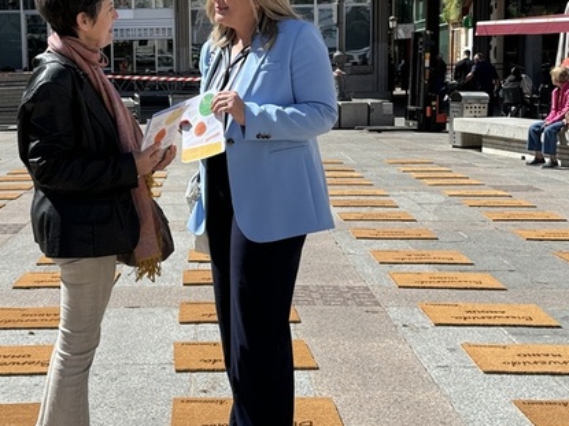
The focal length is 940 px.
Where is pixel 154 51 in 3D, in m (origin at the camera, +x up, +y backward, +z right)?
(6.53, -37.17, -5.25)

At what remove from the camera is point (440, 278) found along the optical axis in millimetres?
6938

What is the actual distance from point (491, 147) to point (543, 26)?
6.70m

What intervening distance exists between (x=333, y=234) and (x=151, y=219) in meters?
5.38

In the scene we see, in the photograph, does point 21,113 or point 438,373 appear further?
point 438,373

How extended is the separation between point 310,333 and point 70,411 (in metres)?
2.42

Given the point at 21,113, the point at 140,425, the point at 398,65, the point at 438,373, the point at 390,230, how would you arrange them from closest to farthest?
1. the point at 21,113
2. the point at 140,425
3. the point at 438,373
4. the point at 390,230
5. the point at 398,65

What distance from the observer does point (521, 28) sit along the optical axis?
23401 millimetres

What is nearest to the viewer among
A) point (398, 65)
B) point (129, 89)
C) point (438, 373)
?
point (438, 373)

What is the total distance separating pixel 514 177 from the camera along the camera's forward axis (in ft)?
42.7

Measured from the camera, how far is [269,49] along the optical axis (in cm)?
329

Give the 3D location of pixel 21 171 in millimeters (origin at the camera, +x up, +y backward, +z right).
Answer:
(609, -13632, -3922)

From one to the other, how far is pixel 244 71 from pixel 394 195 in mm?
8060

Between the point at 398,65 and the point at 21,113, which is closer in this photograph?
the point at 21,113

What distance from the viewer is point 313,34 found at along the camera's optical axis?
332cm

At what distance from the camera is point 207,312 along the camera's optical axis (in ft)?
19.3

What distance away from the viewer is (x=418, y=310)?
20.1 feet

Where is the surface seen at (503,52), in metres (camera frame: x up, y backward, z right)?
(5.67, -33.66, 7.62)

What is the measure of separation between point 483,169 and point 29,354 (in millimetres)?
10031

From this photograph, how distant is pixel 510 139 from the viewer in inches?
612

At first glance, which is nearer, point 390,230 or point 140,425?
point 140,425

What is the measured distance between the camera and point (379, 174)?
13.3 m

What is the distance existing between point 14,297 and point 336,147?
11.5 metres
